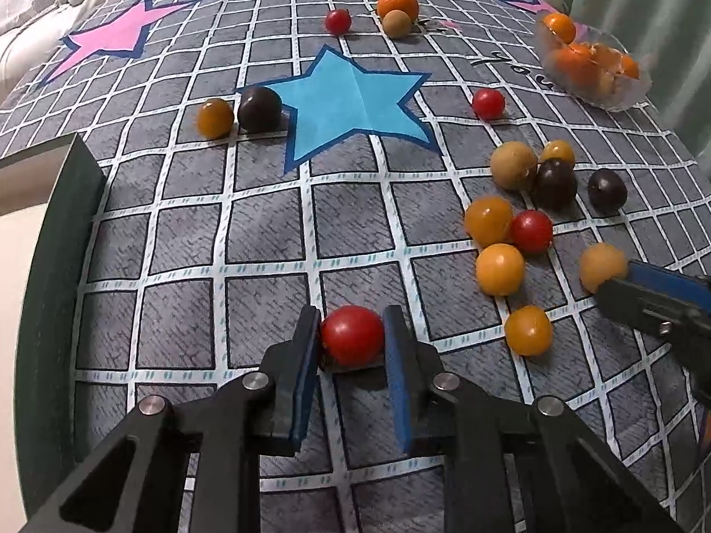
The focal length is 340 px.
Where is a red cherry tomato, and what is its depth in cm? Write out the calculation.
Pixel: (351, 336)
Opposite edges: (350, 305), (354, 366)
Size in the image = √((354 − 350)² + (366 − 305)²) = 61 px
Physical size ≈ 2.1 cm
Distance = focal length × physical size / size in the image = 340 × 2.1 / 61 = 11.7 cm
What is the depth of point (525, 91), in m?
0.233
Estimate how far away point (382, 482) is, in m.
0.097
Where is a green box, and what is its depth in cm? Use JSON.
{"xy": [66, 237], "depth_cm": 12.2}
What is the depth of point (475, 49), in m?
0.265
